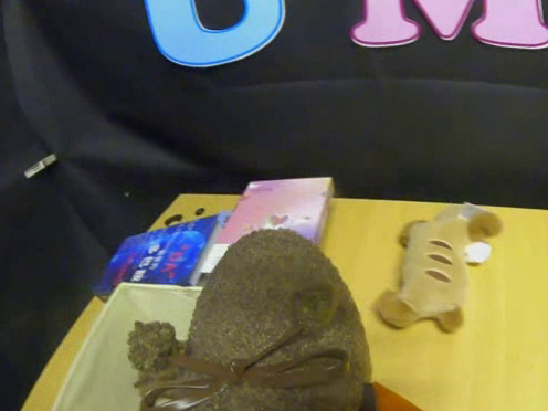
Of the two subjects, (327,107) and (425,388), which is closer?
(425,388)

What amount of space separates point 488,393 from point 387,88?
582 millimetres

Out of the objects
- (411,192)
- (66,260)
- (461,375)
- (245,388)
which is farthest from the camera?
(66,260)

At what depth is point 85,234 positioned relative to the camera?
1003mm

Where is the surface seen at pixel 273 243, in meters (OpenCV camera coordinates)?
(-0.001, 0.021, 0.174)

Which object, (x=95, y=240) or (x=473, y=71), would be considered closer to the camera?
(x=473, y=71)

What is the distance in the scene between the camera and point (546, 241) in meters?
0.471

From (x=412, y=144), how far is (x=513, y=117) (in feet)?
0.679

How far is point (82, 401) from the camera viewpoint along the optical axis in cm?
30.0

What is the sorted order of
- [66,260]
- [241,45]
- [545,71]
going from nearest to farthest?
[545,71], [241,45], [66,260]

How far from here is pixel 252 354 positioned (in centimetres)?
12.7

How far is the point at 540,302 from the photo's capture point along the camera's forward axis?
38.3 cm

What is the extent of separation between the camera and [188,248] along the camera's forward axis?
59.2 cm

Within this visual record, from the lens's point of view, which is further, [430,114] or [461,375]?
[430,114]

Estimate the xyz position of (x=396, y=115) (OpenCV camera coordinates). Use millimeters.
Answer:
(219, -199, 635)

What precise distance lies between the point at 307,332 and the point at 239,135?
704 millimetres

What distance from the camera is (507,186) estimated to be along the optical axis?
63.2cm

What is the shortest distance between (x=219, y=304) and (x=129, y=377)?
13.13 inches

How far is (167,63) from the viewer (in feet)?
2.378

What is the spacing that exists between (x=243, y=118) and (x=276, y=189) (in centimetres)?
23.1

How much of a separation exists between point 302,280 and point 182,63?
2.341ft

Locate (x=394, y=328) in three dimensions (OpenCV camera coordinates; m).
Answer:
(0.156, 0.187, 0.434)

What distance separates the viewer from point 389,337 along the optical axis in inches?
16.72
